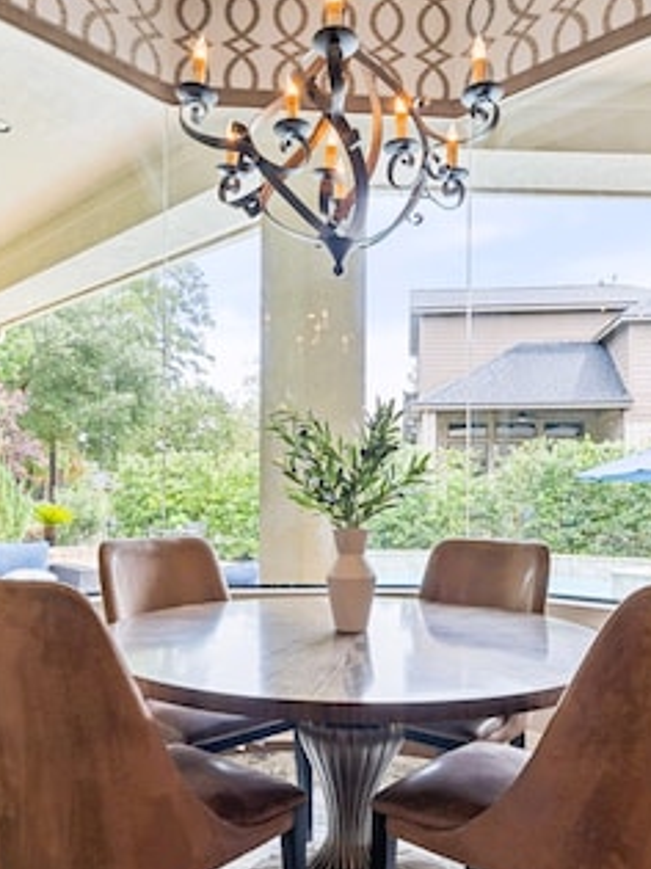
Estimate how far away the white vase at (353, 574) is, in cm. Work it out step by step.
Opposite edges: (350, 527), (350, 635)
Physical size ≈ 27.8 cm
Apparent size = 635 - 527 = 108 px
Focal length ≈ 790 px
Depth = focal length × physical size / apparent size = 790 × 27.8 / 108 = 203.4 cm
